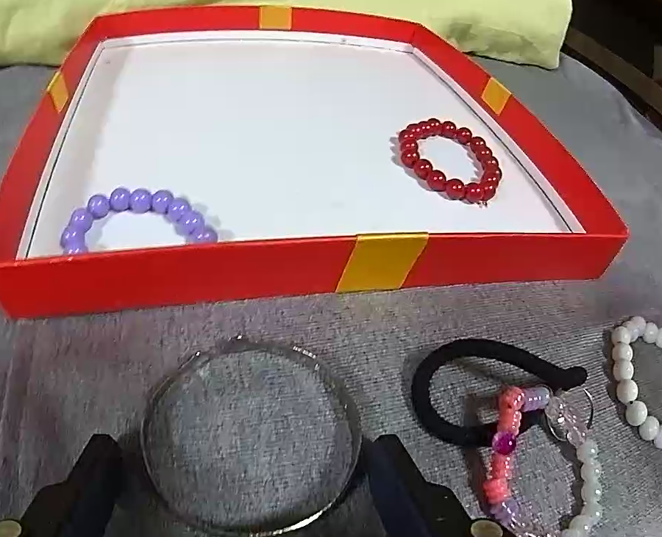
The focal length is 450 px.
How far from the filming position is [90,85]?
0.244 m

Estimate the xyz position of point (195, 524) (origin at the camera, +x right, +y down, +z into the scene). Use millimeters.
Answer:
(-33, 66, 99)

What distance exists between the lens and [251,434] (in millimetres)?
120

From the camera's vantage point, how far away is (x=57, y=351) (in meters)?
0.126

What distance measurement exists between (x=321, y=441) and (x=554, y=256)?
4.88 inches

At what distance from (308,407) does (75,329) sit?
0.270ft

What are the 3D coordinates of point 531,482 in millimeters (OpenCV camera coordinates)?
(68, 65, 124)

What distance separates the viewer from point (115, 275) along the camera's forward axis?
12.8cm

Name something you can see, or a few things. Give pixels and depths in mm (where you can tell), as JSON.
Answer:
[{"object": "red box", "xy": [301, 270], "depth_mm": 147}, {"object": "silver bangle", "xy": [257, 531]}, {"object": "red bead bracelet", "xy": [449, 161]}, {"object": "white bracelet", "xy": [624, 388]}, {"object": "purple bead bracelet", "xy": [136, 203]}, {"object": "black hair tie", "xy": [432, 388]}]

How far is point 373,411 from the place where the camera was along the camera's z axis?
132 millimetres

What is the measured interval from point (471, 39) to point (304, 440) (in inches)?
16.90

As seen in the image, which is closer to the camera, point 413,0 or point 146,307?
point 146,307

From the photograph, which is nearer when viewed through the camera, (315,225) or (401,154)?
(315,225)

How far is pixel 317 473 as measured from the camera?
116 mm

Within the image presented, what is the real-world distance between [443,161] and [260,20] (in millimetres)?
199

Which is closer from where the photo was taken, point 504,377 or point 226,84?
point 504,377

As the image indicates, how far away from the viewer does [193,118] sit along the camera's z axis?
8.81 inches

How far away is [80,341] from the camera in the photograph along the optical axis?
0.130 meters
